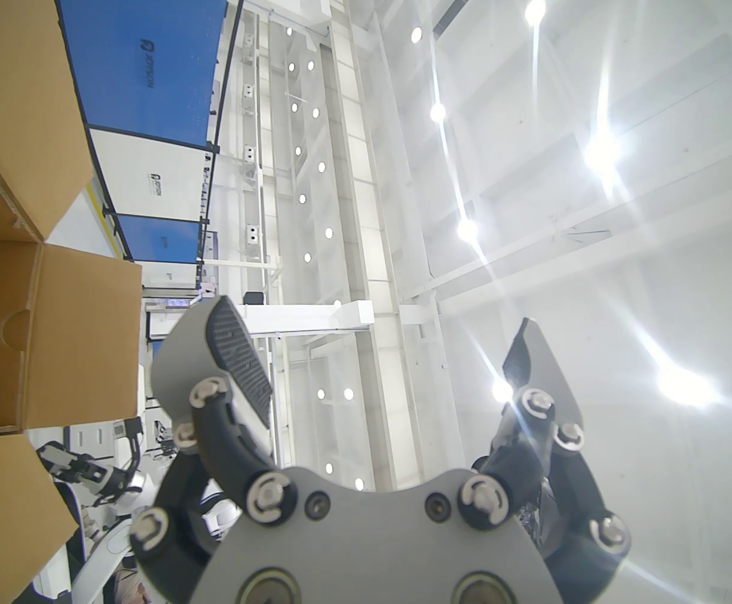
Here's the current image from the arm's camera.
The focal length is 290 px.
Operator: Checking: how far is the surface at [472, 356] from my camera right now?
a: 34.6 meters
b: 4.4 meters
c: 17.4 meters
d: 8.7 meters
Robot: b: 4.4 meters
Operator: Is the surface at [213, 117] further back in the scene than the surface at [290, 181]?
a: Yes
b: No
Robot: b: No
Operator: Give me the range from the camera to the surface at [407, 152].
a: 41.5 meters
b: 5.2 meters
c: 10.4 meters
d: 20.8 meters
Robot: b: 5.2 meters
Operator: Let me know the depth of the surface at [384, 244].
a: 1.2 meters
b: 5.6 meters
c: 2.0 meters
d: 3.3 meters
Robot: b: 5.6 meters
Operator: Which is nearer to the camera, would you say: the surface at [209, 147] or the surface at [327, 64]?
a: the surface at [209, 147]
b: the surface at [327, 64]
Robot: a: the surface at [209, 147]
